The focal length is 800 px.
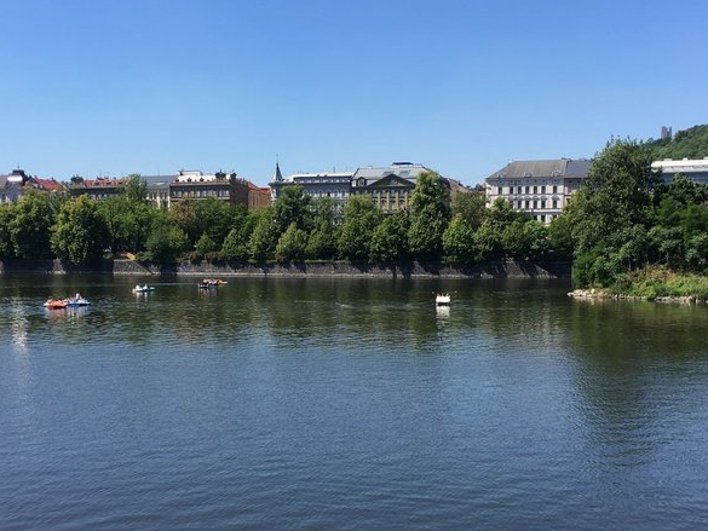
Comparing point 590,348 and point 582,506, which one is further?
point 590,348

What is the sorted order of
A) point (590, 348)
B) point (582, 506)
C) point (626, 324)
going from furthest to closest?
point (626, 324), point (590, 348), point (582, 506)

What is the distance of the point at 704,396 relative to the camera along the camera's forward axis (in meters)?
43.3

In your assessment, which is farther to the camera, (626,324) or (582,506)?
(626,324)

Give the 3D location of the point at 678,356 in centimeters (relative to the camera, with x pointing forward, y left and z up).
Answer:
(5625, -2276, -644)

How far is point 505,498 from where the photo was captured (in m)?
27.4

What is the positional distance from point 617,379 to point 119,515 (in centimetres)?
3264

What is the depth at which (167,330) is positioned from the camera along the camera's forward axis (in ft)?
243

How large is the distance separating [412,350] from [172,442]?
28889 millimetres

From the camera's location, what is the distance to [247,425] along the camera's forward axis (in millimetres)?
38029

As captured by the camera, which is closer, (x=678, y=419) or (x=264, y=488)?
(x=264, y=488)

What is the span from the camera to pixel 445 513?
25957 millimetres

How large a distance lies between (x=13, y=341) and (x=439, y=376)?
123 ft

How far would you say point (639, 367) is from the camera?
2057 inches

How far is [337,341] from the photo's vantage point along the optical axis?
66028 millimetres

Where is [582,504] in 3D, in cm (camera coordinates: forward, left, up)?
(2692, -778, -818)

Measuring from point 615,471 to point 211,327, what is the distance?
5198cm

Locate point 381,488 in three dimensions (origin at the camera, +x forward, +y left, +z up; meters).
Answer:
(28.65, -1.01, -8.11)

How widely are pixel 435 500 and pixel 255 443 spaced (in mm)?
10410

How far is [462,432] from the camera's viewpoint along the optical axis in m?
36.3

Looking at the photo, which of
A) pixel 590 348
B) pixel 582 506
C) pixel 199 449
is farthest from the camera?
pixel 590 348

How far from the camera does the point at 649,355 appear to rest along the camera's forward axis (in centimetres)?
5695

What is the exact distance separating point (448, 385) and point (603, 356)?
51.6 feet
